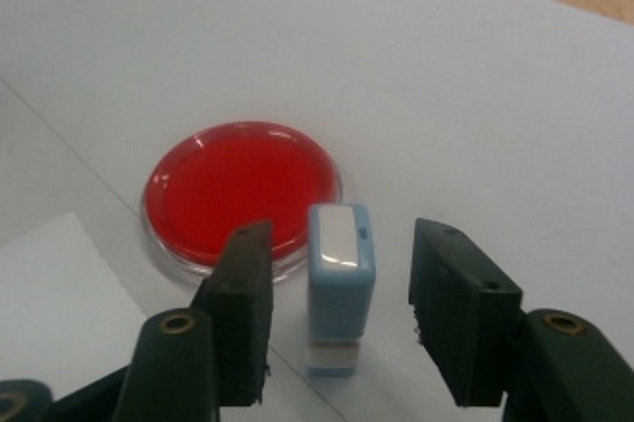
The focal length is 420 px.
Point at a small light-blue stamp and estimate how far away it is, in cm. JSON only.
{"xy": [342, 284], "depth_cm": 8.6}
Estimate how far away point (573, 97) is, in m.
0.217
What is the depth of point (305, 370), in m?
0.136
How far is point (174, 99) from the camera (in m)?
0.228
